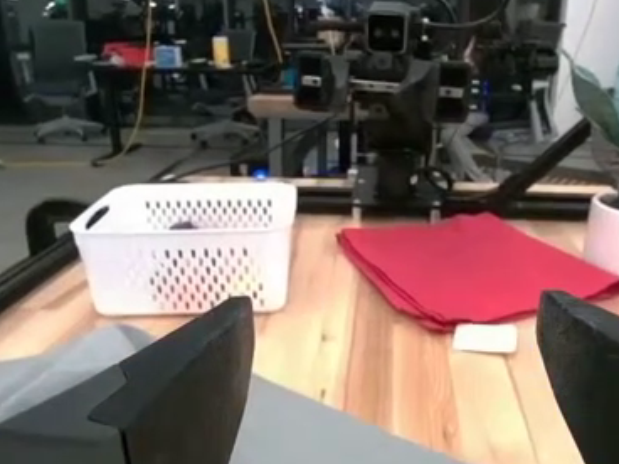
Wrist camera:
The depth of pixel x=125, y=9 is 15.8 feet.
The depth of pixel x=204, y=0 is 15.1 feet.
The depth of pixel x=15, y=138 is 17.4 feet.
